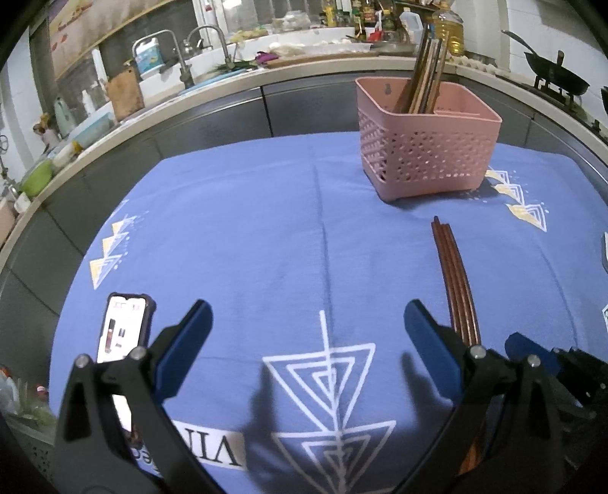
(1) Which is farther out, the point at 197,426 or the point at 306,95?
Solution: the point at 306,95
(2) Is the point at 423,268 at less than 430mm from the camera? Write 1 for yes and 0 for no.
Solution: 1
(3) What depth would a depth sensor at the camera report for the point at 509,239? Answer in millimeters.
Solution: 192mm
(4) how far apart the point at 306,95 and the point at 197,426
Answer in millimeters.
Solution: 782mm
